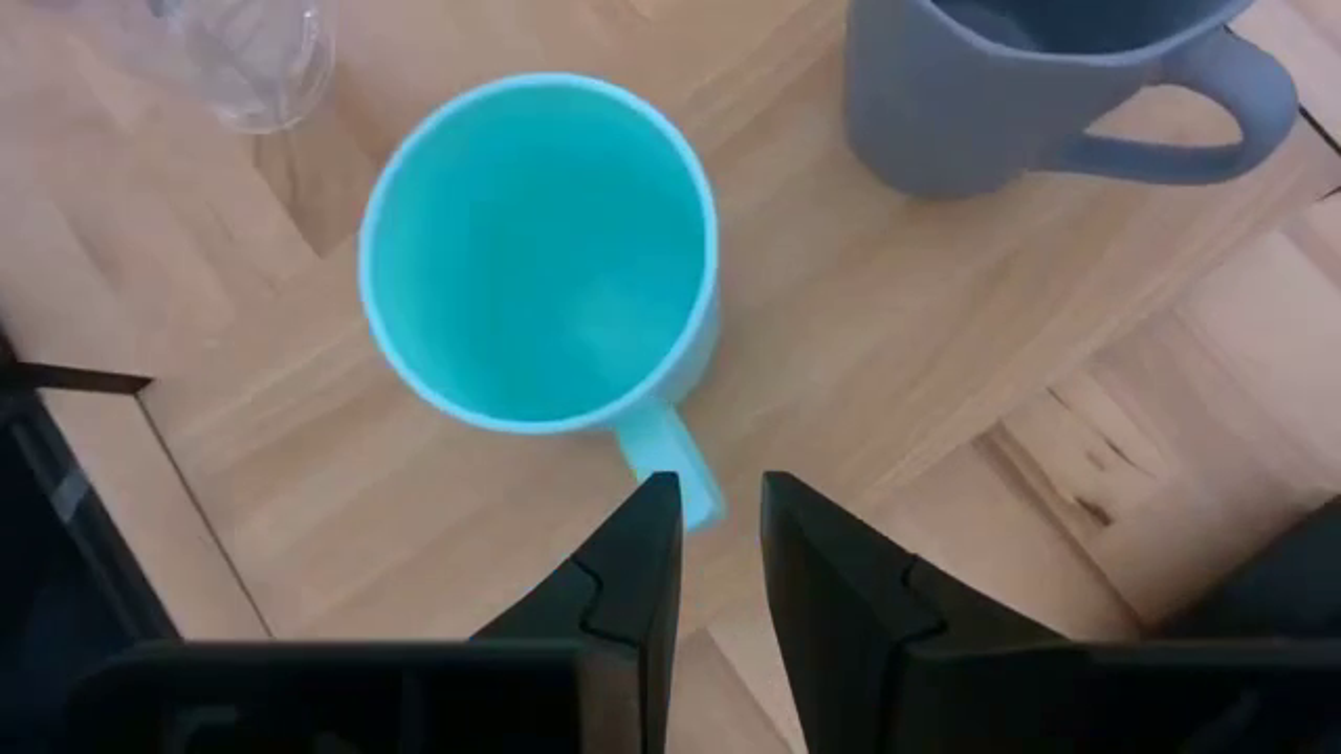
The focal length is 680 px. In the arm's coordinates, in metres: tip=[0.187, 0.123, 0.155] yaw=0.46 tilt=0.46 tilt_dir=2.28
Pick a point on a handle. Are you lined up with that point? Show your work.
Handle: at (1222, 65)
Spot straight below the gripper: (745, 467)
Offset right in the picture ≈ 0.106 m
Offset up in the picture ≈ 0.092 m
Picture right, in the arm's axes = (cos(yaw), sin(yaw)) = (cos(0.46), sin(0.46)) = (0.896, 0.444)
Picture up, in the arm's axes = (-sin(yaw), cos(yaw)) = (-0.444, 0.896)
Move = offset right * picture right + offset up * picture up = 0.106 * (0.896, 0.444) + 0.092 * (-0.444, 0.896) = (0.054, 0.129) m
Goal = tip + move = (0.187, 0.123) + (0.054, 0.129) = (0.241, 0.252) m
Distance to move = sqrt(0.054^2 + 0.129^2) = 0.140 m
Lined up (within 0.02 m)? 0.140 >= 0.02, so no
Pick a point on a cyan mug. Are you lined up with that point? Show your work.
Cyan mug: at (537, 233)
Spot straight below the gripper: (745, 467)
Offset right in the picture ≈ -0.065 m
Offset up in the picture ≈ 0.074 m
Picture right, in the arm's axes = (cos(yaw), sin(yaw)) = (cos(0.46), sin(0.46)) = (0.896, 0.444)
Picture up, in the arm's axes = (-sin(yaw), cos(yaw)) = (-0.444, 0.896)
Move = offset right * picture right + offset up * picture up = -0.065 * (0.896, 0.444) + 0.074 * (-0.444, 0.896) = (-0.091, 0.037) m
Goal = tip + move = (0.187, 0.123) + (-0.091, 0.037) = (0.096, 0.160) m
Distance to move = sqrt((-0.091)^2 + 0.037^2) = 0.098 m
Lined up (within 0.02 m)? 0.098 >= 0.02, so no
